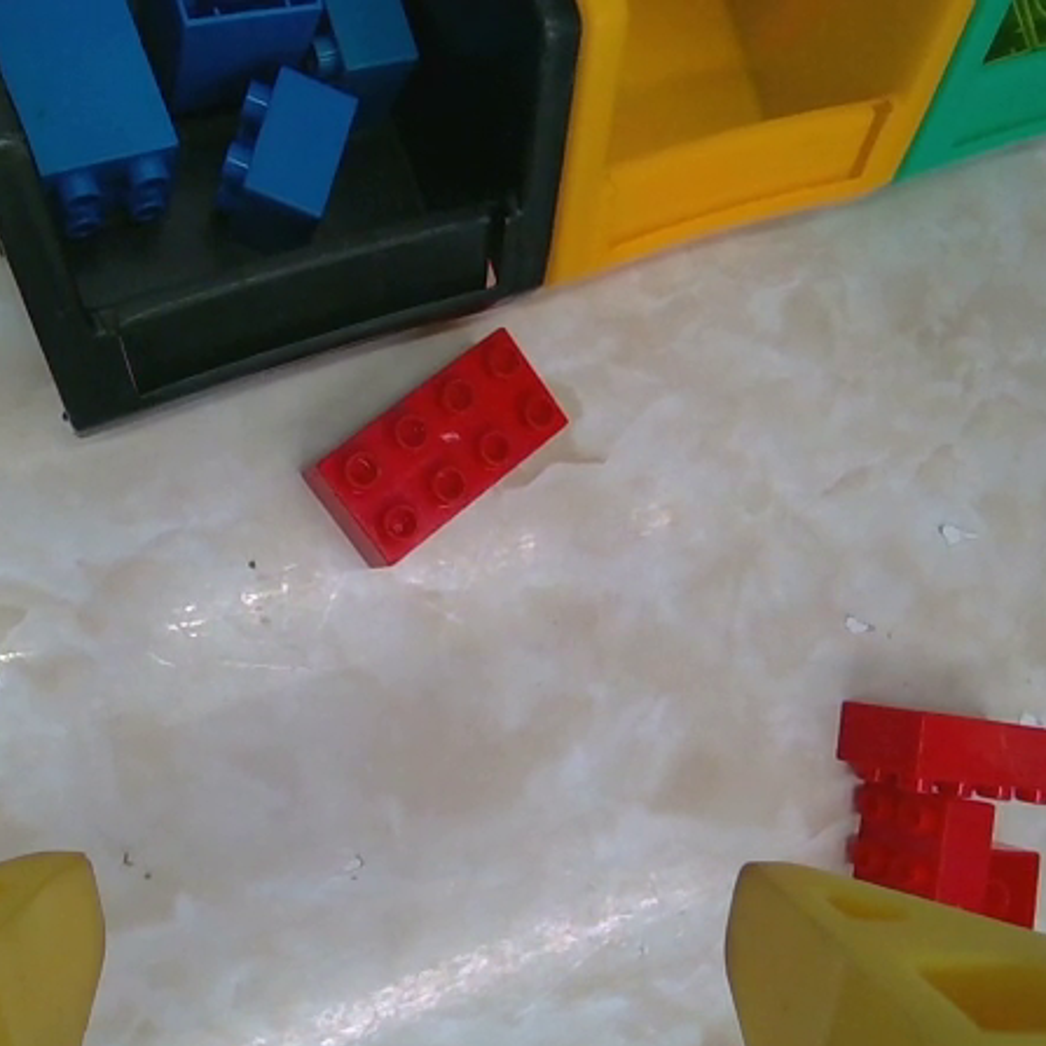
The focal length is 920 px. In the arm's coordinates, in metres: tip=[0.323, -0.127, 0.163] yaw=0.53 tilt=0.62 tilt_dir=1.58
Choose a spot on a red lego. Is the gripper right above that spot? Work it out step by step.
Red lego: pixel (483, 415)
Where the gripper would land: (217, 743)
Offset right in the image ≈ 0.063 m
Offset up in the image ≈ 0.085 m
Image right, in the arm's axes = (cos(yaw), sin(yaw)) = (cos(0.53), sin(0.53)) = (0.863, 0.506)
Image up, in the arm's axes = (-sin(yaw), cos(yaw)) = (-0.506, 0.863)
Move = offset right × image right + offset up × image up = 0.063 × (0.863, 0.506) + 0.085 × (-0.506, 0.863) = (0.011, 0.105) m
Target = tip + move = (0.323, -0.127) + (0.011, 0.105) = (0.334, -0.022) m
Length of the move = √(0.011² + 0.105²) = 0.106 m
Lined up (within 0.02 m)? 0.106 ≥ 0.02, so no
